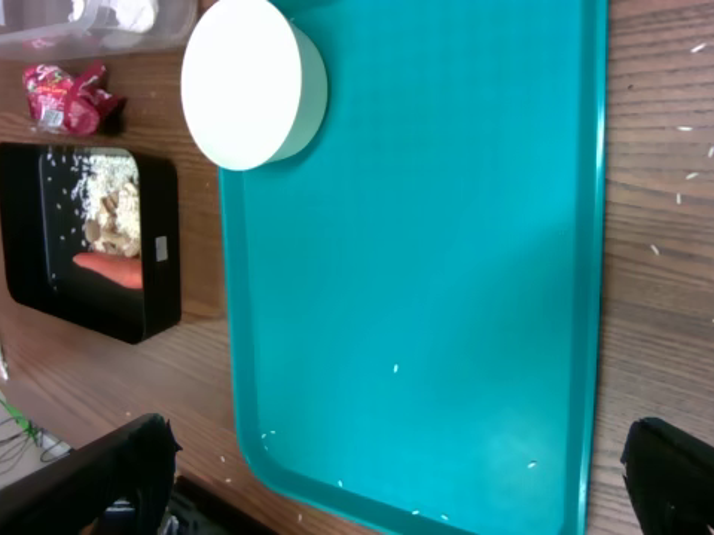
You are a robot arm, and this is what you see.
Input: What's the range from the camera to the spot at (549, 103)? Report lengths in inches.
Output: In this image, the depth of the spot at (549, 103) is roughly 10.8 inches.
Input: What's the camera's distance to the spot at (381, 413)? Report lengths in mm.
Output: In camera coordinates, the spot at (381, 413) has a depth of 376 millimetres.
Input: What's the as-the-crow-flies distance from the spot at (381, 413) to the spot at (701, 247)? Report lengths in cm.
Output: The distance of the spot at (381, 413) from the spot at (701, 247) is about 24.6 centimetres.
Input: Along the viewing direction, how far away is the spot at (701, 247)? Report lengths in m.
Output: From the lens, the spot at (701, 247) is about 0.243 metres away.
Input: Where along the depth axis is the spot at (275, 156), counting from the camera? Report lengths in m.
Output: The z-distance from the camera to the spot at (275, 156) is 0.355 metres.
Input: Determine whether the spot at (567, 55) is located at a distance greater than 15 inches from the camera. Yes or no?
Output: no
